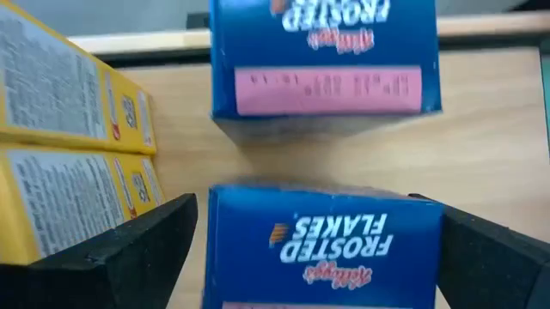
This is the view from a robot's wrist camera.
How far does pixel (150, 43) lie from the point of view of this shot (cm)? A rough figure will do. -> Roughly 23 centimetres
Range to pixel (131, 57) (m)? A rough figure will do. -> Roughly 0.22 metres
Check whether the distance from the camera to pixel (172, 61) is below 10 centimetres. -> Nope
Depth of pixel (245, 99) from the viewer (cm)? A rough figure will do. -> Roughly 8 centimetres
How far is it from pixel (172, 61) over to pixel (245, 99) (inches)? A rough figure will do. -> Roughly 7 inches
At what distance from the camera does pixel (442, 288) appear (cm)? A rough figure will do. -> Roughly 9 centimetres
